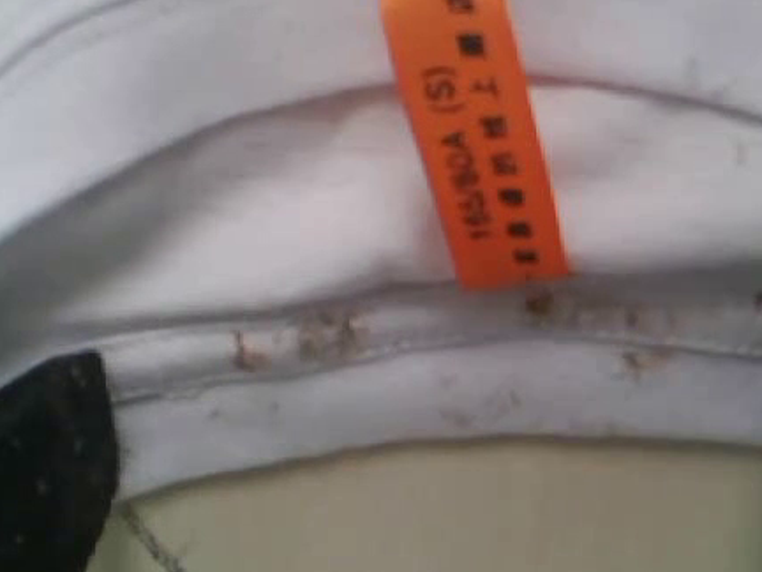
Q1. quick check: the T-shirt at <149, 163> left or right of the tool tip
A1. Left, no doubt.

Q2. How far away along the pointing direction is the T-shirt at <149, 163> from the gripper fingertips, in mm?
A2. About 8 mm.

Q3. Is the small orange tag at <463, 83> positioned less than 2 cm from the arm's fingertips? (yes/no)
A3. No.

